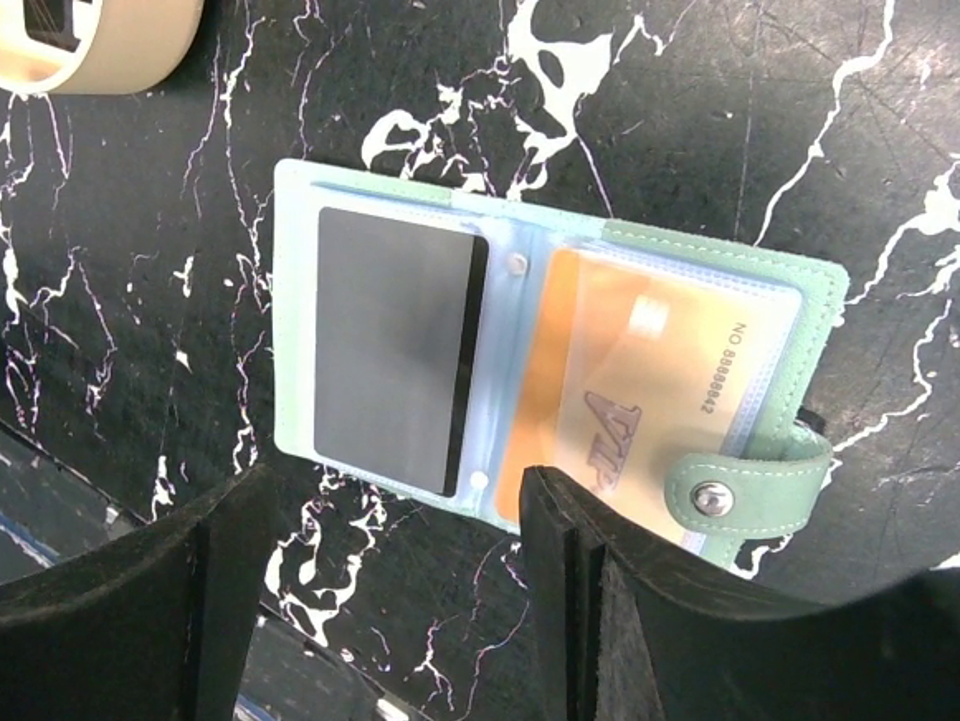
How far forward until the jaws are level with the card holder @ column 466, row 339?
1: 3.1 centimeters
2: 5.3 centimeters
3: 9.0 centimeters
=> 2
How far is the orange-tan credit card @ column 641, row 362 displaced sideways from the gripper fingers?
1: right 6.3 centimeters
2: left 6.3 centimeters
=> 1
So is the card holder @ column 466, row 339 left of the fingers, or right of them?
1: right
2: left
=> 1
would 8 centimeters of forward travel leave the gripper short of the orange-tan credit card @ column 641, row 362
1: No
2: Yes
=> 1
